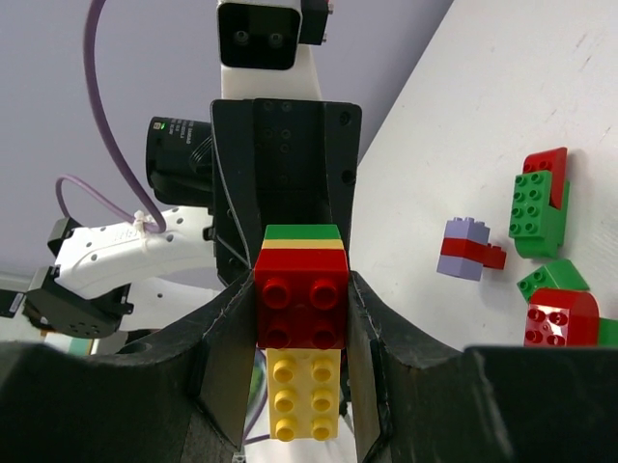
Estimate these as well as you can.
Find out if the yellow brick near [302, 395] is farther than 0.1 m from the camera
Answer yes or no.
Yes

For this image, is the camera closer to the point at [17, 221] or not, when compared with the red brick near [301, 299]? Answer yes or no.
No

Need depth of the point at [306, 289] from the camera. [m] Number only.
0.132

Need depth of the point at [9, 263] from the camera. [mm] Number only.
769

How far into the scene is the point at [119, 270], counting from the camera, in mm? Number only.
389

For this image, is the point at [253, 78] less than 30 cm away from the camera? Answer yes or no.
Yes

